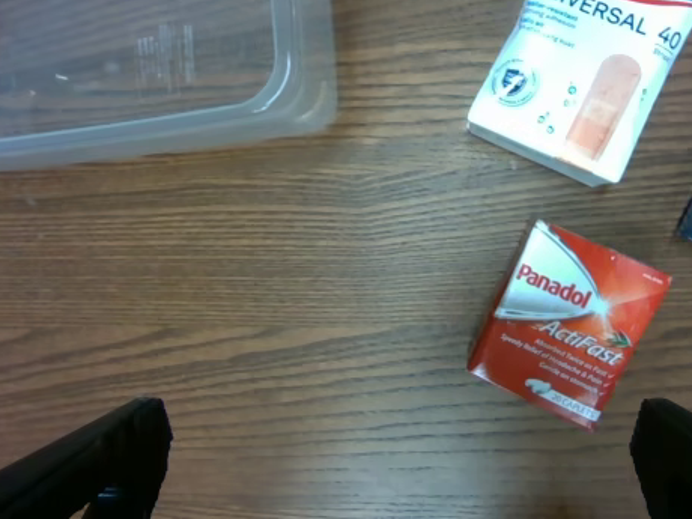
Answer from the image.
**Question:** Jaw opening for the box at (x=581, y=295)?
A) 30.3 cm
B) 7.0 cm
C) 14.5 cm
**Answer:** B

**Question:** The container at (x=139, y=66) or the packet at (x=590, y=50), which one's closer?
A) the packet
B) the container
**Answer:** A

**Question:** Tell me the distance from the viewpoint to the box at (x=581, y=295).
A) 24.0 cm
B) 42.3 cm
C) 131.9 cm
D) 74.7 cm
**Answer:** A

